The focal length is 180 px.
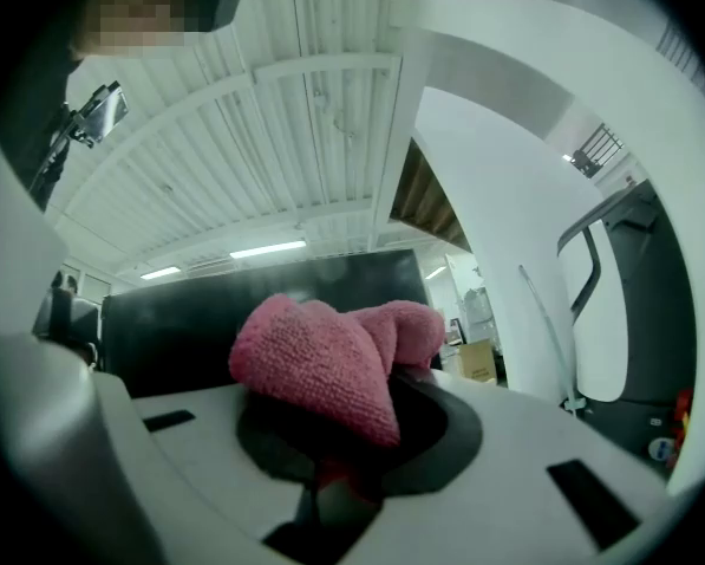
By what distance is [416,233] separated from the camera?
10.658ft

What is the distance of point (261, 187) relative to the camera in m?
1.860

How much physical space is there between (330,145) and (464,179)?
135.1cm

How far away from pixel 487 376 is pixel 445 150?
7.179 feet

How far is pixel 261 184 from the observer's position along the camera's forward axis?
72.19 inches

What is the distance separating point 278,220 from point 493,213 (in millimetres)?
2441

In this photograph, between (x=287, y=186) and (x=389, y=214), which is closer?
(x=287, y=186)

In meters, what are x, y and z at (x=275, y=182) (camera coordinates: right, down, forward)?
(-0.926, -1.183, 1.871)

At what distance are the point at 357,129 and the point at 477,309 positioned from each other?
2.462 meters

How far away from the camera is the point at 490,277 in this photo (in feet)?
2.764

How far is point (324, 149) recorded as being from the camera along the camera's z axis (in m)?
1.592

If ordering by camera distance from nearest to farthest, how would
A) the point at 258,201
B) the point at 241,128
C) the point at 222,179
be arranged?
the point at 241,128 → the point at 222,179 → the point at 258,201

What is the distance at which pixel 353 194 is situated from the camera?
7.577ft

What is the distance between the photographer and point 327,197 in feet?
7.472

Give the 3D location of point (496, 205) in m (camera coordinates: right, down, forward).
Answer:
(0.984, -0.522, 0.950)

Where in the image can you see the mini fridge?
(185, 318)

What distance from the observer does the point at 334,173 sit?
1.918 m

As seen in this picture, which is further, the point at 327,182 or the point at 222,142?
the point at 327,182
